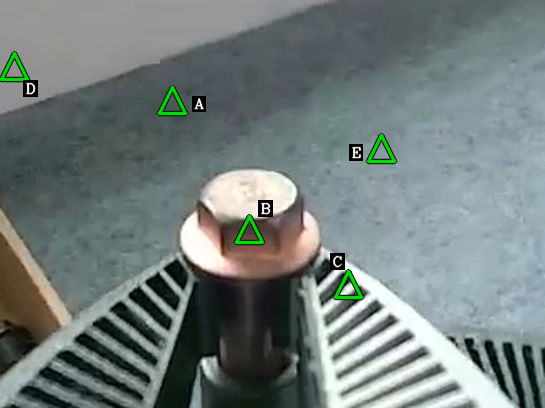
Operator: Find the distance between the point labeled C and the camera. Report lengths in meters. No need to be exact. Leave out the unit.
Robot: 0.11
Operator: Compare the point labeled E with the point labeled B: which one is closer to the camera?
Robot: point labeled B
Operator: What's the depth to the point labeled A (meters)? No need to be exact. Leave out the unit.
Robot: 0.49
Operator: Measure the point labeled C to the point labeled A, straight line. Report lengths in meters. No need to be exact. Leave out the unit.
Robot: 0.40
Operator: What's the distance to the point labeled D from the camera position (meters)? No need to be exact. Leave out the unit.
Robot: 0.48
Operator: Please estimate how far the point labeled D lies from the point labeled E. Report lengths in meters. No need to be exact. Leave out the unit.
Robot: 0.24
